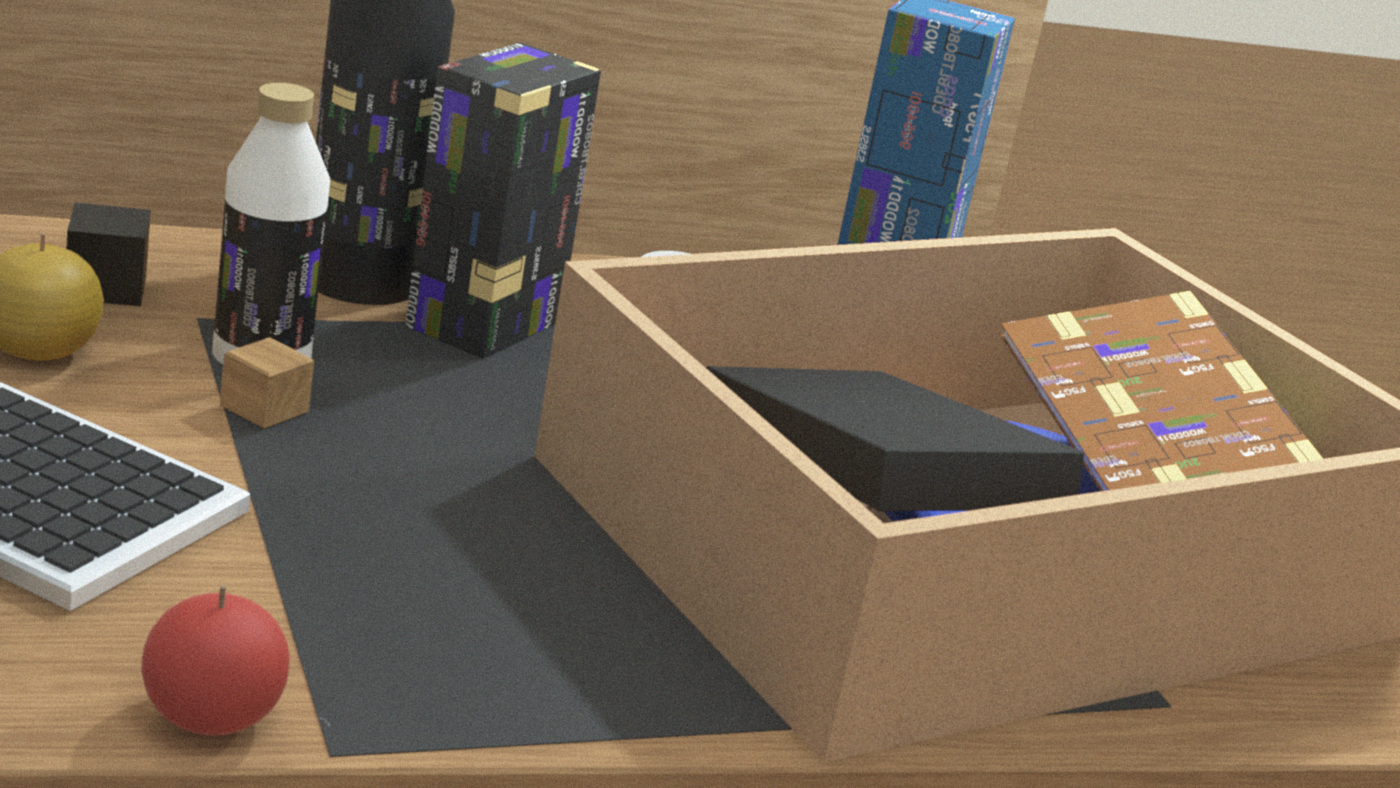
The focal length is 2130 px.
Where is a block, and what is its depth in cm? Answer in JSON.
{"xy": [112, 248], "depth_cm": 127.0}
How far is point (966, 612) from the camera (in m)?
0.98
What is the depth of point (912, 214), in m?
1.45
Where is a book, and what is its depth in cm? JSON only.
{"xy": [1153, 393], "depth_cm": 117.7}
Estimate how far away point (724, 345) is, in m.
1.22
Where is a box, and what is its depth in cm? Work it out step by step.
Pixel: (500, 196)
Opposite edges: (474, 354), (523, 43)
Size in pixels = √((523 − 474)² + (354 − 43)²) = 315 px
Physical size ≈ 19.4 cm
Distance from the camera = focal length × physical size ÷ size in pixels = 2130 × 19.4 ÷ 315 = 131.2 cm
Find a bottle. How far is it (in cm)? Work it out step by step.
Pixel: (273, 229)
Opposite edges: (263, 339), (287, 83)
Size in pixels = √((287 − 263)² + (339 − 83)²) = 257 px
Physical size ≈ 14.7 cm
Distance from the camera = focal length × physical size ÷ size in pixels = 2130 × 14.7 ÷ 257 = 121.8 cm
